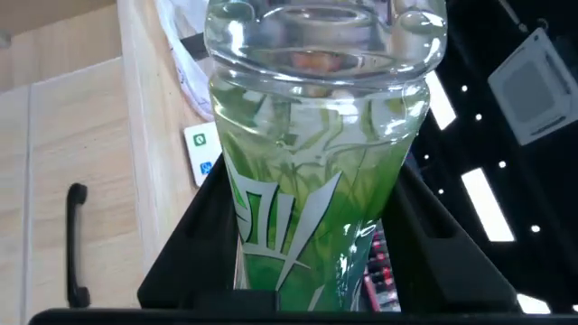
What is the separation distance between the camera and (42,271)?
309 millimetres

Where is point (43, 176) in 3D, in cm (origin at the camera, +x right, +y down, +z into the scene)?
(-28.5, 1.6, 34.6)

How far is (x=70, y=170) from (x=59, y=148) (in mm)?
37

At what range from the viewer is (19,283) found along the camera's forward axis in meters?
0.309

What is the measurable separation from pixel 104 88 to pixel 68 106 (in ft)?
0.168

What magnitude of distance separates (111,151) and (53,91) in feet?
0.437

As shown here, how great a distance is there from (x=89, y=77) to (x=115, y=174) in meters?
0.145

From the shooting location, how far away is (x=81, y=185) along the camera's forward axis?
32.8cm

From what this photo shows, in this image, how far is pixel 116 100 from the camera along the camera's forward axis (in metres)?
0.366

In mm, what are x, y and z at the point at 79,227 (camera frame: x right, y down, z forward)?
(-225, 70, 319)

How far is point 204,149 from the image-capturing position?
44.4cm

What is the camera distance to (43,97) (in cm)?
38.2

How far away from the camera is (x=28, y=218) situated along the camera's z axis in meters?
0.332

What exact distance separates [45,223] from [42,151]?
91 millimetres

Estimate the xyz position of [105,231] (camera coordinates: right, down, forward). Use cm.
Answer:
(-19.4, 7.3, 31.4)

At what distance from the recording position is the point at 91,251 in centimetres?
30.9

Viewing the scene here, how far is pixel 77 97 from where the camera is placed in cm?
37.2

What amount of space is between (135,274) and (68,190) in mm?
130
